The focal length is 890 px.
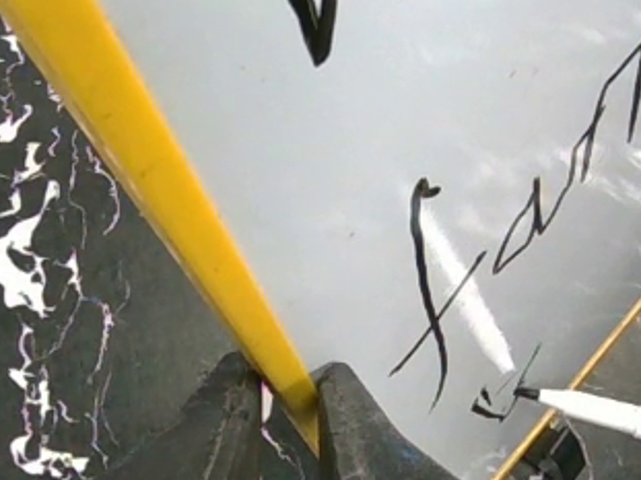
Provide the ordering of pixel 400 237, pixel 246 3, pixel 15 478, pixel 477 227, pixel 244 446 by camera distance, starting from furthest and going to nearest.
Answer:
pixel 15 478
pixel 477 227
pixel 400 237
pixel 244 446
pixel 246 3

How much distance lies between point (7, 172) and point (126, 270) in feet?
0.224

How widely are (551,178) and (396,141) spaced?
6.8 centimetres

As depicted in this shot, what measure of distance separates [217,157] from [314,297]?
4.1cm

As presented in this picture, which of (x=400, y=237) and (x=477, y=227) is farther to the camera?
(x=477, y=227)

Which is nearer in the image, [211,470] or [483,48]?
[211,470]

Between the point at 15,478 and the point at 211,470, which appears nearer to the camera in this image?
the point at 211,470

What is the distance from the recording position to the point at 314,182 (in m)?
0.113

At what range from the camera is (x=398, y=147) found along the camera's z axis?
0.407ft

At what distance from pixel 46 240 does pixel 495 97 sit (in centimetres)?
27.5

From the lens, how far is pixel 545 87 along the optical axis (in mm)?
150

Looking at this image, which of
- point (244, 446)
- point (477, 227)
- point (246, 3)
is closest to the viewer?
point (246, 3)

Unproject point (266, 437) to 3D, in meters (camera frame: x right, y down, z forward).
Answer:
(-0.022, 0.080, 0.358)

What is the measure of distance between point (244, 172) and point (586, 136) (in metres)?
0.104

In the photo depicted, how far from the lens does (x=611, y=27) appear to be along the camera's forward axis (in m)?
0.158

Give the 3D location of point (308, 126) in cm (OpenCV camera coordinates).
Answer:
(-0.1, -1.3, 10.5)

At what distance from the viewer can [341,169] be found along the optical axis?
0.379 feet

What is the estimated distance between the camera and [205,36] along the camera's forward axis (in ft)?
0.275

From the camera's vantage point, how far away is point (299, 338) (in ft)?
0.441

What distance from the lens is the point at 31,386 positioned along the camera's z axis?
1.169 ft

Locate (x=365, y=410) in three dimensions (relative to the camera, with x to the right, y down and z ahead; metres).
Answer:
(0.006, 0.022, 0.115)

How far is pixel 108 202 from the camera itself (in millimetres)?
380
